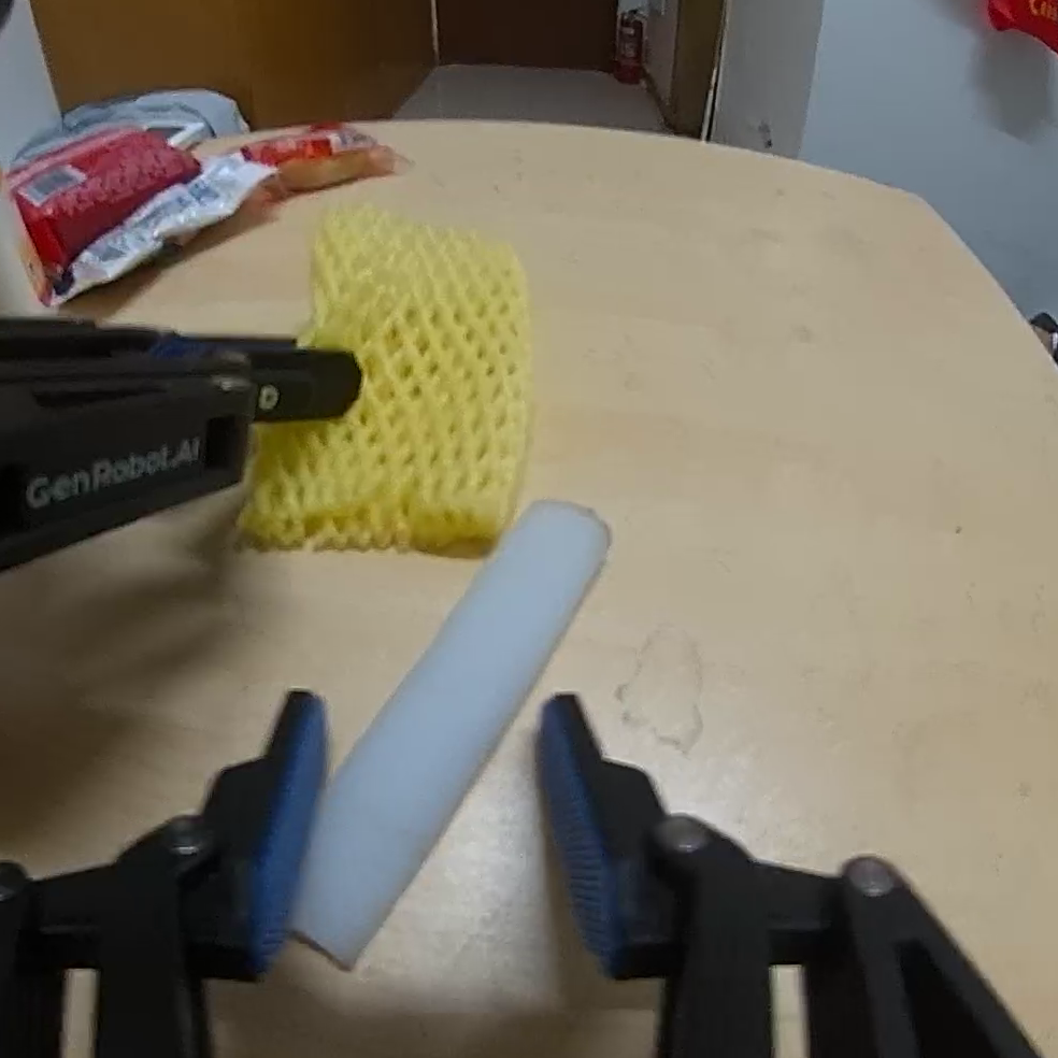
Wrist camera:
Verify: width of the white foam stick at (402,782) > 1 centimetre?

Yep.

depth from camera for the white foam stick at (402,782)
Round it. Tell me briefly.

Roughly 12 centimetres.

